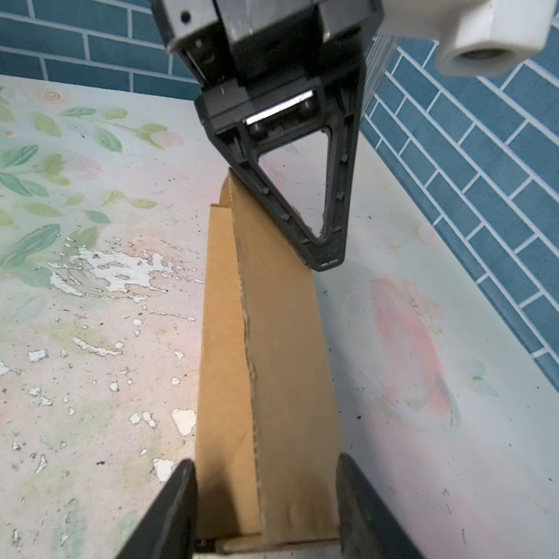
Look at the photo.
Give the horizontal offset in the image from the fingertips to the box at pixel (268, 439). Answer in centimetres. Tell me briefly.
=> Probably 0.3cm to the right.
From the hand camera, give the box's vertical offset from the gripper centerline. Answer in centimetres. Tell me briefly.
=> 0.3cm up relative to the gripper axis.
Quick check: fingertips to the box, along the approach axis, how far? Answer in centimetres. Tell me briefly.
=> The box: 0.9cm.
